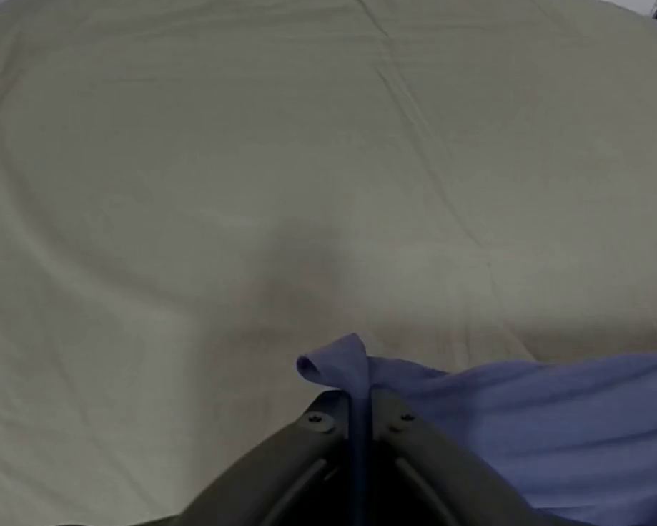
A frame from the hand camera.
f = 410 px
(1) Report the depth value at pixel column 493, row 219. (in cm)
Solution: approximately 27.6 centimetres
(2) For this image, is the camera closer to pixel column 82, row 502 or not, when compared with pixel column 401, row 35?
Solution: yes
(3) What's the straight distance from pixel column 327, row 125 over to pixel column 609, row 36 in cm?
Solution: approximately 57.5 centimetres
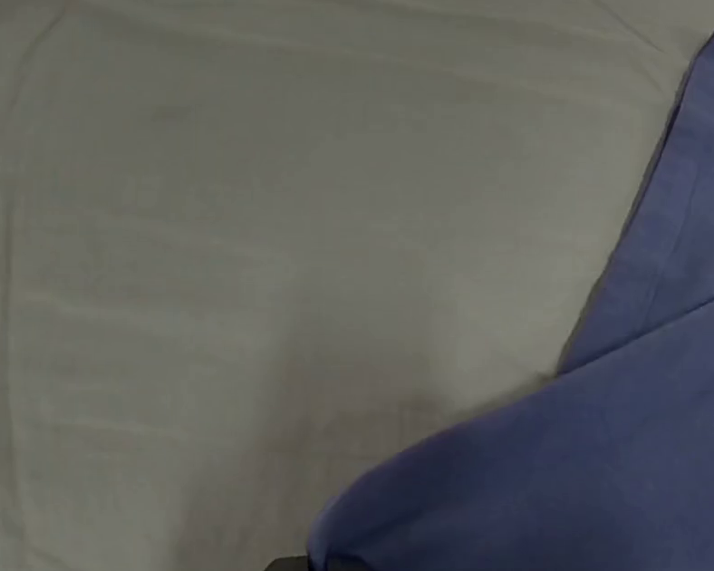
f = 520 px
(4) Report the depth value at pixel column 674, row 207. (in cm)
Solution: approximately 18.9 centimetres
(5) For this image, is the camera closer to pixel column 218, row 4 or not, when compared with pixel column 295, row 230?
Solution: no
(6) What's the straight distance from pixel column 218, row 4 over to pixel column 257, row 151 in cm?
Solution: approximately 20.4 centimetres
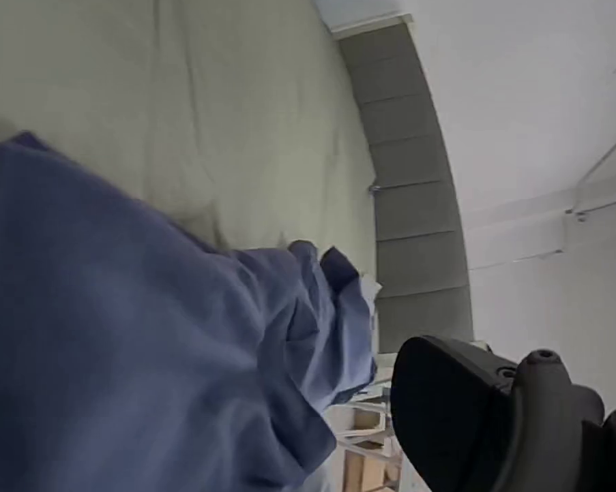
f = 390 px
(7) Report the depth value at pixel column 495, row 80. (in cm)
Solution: approximately 159.4 centimetres
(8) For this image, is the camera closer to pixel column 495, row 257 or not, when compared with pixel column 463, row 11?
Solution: no
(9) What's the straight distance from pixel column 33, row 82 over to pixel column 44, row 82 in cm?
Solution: approximately 0.6 centimetres
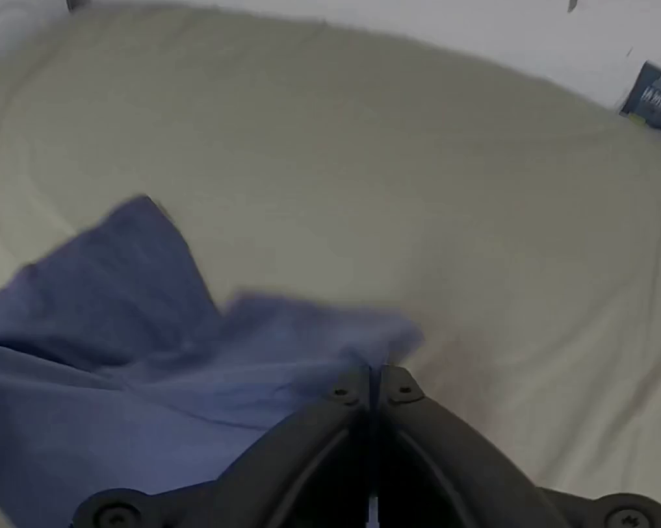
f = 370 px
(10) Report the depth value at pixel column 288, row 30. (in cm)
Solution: approximately 68.8 centimetres
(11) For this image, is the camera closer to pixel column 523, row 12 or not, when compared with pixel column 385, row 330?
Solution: no
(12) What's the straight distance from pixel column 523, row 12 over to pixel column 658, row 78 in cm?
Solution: approximately 38.2 centimetres
